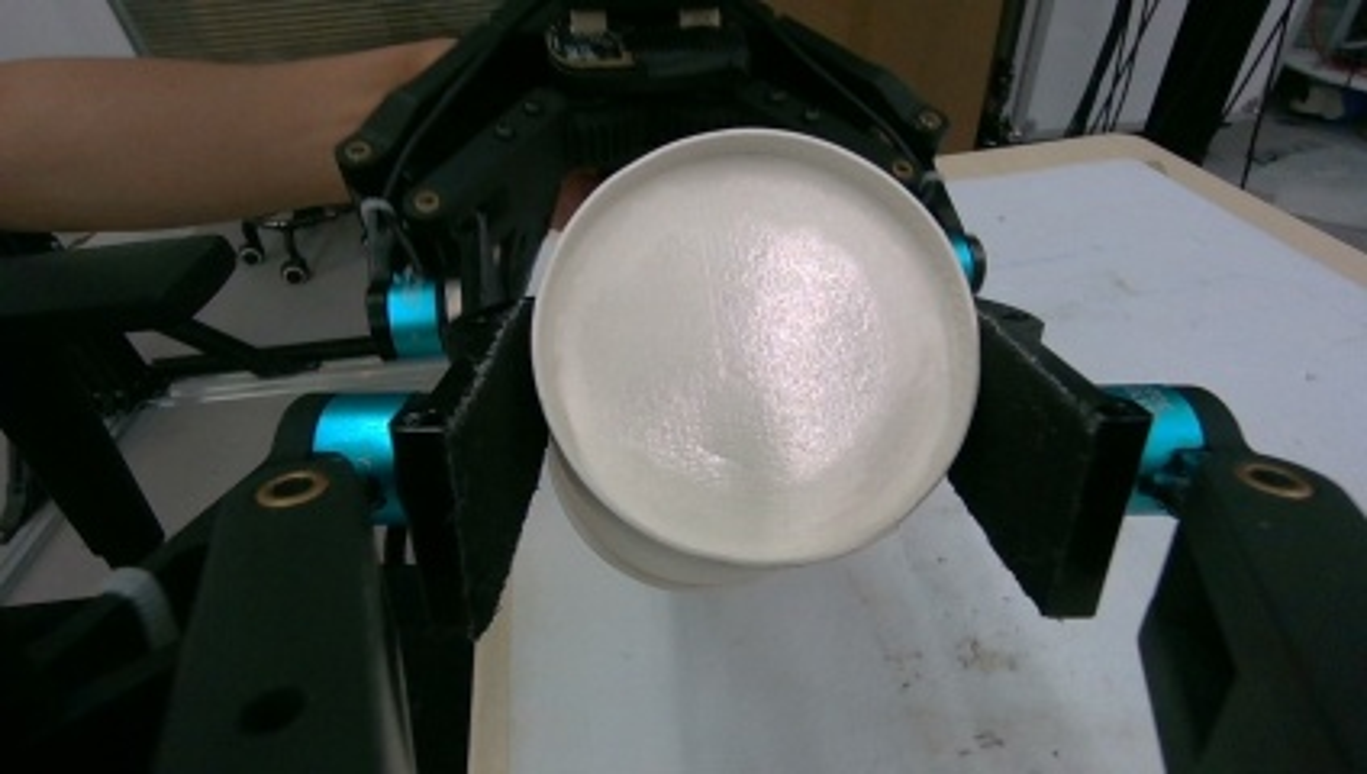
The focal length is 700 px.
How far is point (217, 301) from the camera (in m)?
1.866
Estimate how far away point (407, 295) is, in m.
0.132
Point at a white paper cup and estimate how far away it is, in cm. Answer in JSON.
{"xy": [756, 324], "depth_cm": 9.5}
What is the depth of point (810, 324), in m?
0.096
